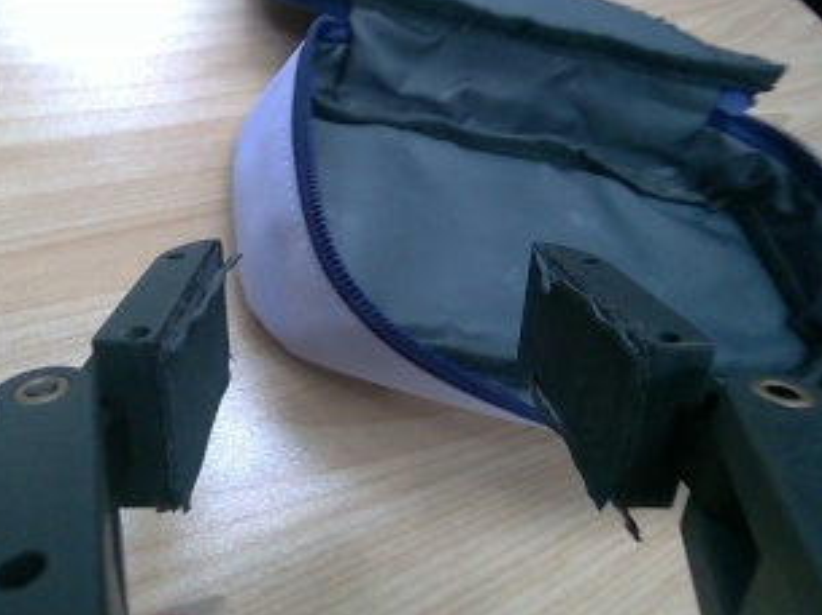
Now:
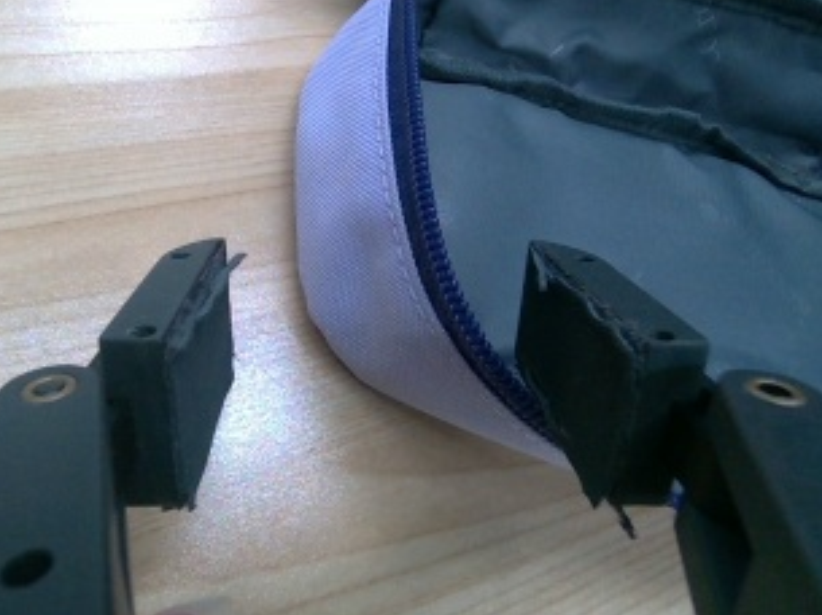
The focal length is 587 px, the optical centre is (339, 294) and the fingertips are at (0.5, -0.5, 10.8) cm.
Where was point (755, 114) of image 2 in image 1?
[616, 136]
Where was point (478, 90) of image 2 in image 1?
[383, 129]
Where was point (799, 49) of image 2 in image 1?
[641, 85]
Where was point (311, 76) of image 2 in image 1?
[245, 123]
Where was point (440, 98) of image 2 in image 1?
[351, 136]
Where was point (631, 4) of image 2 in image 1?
[501, 56]
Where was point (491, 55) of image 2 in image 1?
[394, 101]
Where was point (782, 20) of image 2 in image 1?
[623, 63]
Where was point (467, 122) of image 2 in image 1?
[374, 154]
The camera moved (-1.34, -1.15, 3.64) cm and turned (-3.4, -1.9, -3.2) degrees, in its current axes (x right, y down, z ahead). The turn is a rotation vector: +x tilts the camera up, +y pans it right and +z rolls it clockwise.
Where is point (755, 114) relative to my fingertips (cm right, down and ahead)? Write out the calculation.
Match in image 1: (616, 136)
Lens distortion: small
Corrected for the turn = (616, 136) rotated by (3.4, 1.9, 3.2) degrees = (655, 112)
Disparity in x = 655 - 755 = -100 px
Pixels from centre = 655 - 339 = 316 px
Depth = (focal length * move right - pixels from centre * move ahead) / disparity = (587 * (-1.34) - 316 * 3.64) / (-100) = (-786.58 - 1150.24) / (-100) = -1936.82 / (-100) = 19.4 cm
Right of the camera: about 13.9 cm
Down from the camera: about -6.0 cm
From the fingertips = (right, down, depth) - fingertips = (13.9, -6.0, 19.4) - (0.5, -0.5, 10.8) = (13.4, -5.5, 8.6) cm
Between the fingers? no
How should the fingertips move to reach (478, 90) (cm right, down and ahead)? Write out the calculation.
Match in image 1: (383, 129)
Lens distortion: small
Corrected for the turn = (383, 129) rotated by (3.4, 1.9, 3.2) degrees = (414, 93)
Disparity in x = 414 - 478 = -64 px
Pixels from centre = 414 - 339 = 75 px
Depth = (focal length * move right - pixels from centre * move ahead) / disparity = (587 * (-1.34) - 75 * 3.64) / (-64) = (-786.58 - 273) / (-64) = -1059.58 / (-64) = 16.6 cm
Right of the camera = (x - centre x) * depth / focal length = (478 - 339) * 16.6 / 587 = 3.9 cm
Down from the camera = (y - centre y) * depth / focal length = (90 - 294) * 16.6 / 587 = -5.8 cm
From the fingertips = (right, down, depth) - fingertips = (3.9, -5.8, 16.6) - (0.5, -0.5, 10.8) = (3.4, -5.3, 5.8) cm
Between the fingers? no
